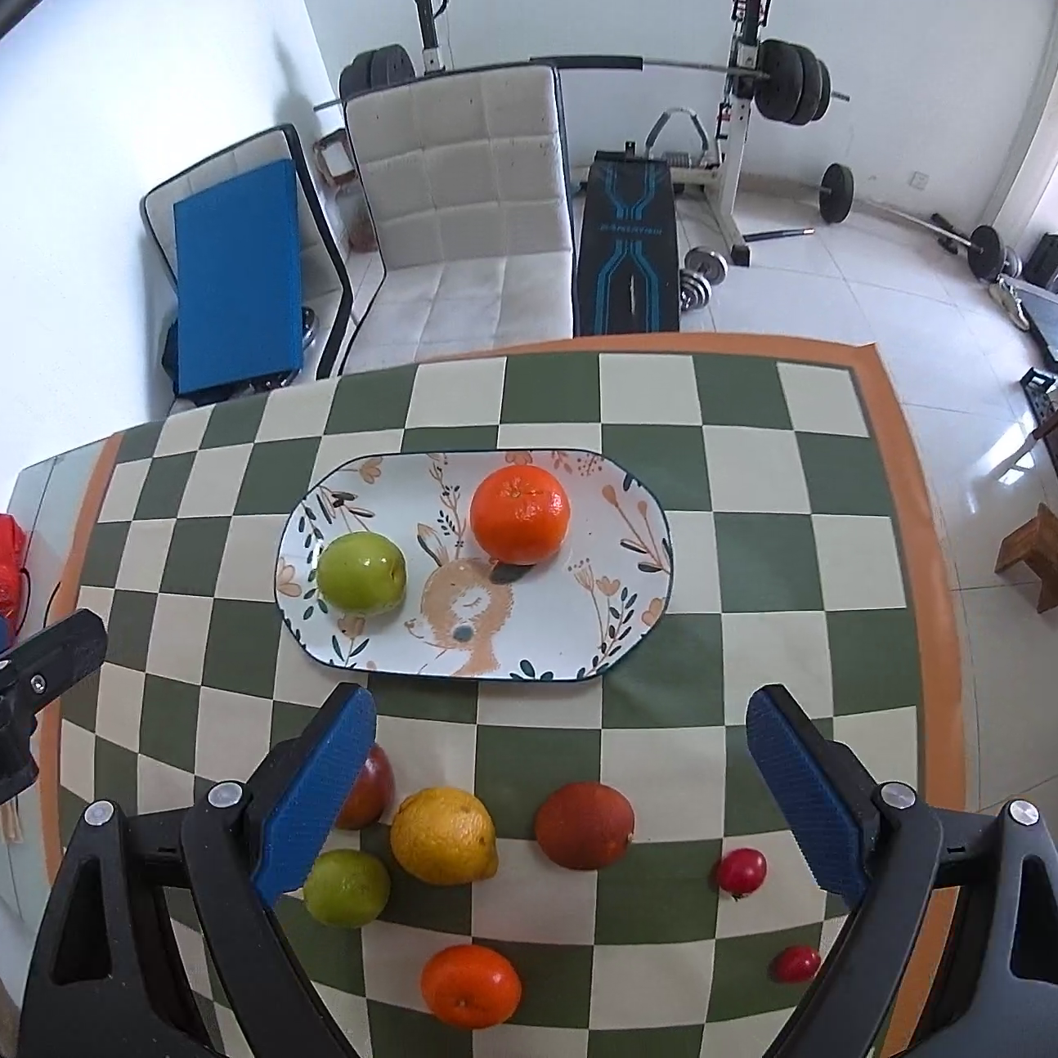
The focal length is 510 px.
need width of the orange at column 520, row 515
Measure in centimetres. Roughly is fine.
My estimate is 6 centimetres.
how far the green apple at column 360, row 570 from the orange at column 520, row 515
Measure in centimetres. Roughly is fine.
Roughly 10 centimetres in a straight line.
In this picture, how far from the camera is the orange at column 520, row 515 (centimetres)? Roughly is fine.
Depth: 30 centimetres.
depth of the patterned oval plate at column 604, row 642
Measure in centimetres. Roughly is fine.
About 31 centimetres from the camera.
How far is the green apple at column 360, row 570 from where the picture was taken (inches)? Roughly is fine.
The camera is 12 inches from the green apple at column 360, row 570.
